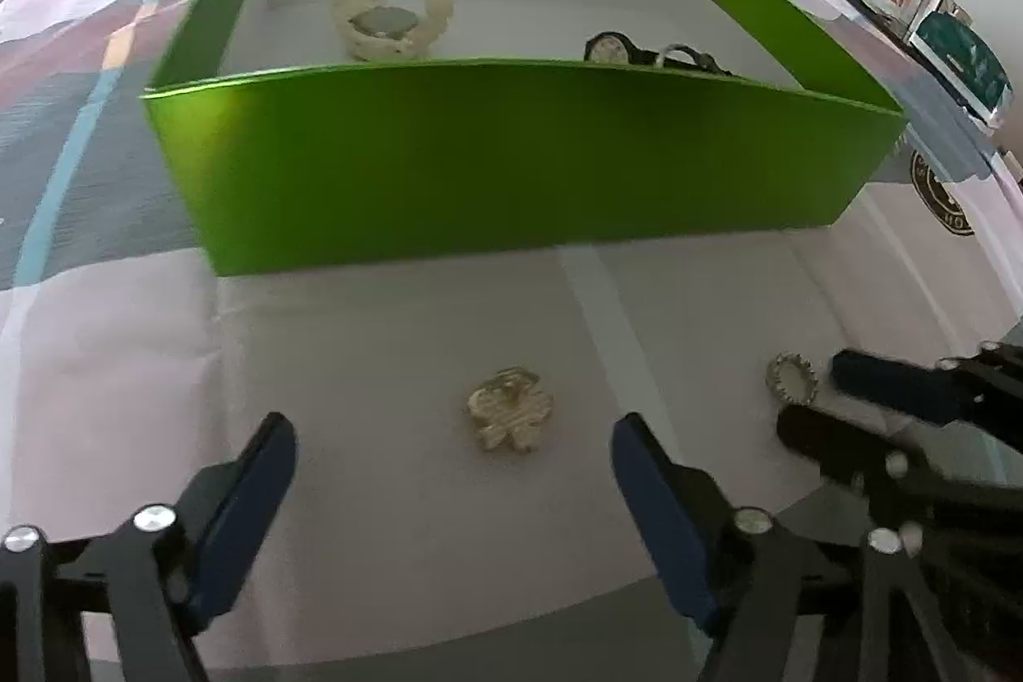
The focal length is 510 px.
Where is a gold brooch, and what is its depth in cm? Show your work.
Position in the image: (506, 410)
Edge pixels: (497, 373), (527, 451)
Apparent size = √((527 - 497)² + (451 - 373)²) = 84 px
True size ≈ 2.2 cm
Distance = focal length × true size / apparent size = 510 × 2.2 / 84 = 13.4 cm
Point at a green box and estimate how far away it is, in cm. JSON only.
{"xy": [518, 158], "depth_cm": 13.2}
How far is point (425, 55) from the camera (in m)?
0.229
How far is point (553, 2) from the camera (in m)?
0.285
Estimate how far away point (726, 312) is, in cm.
16.3
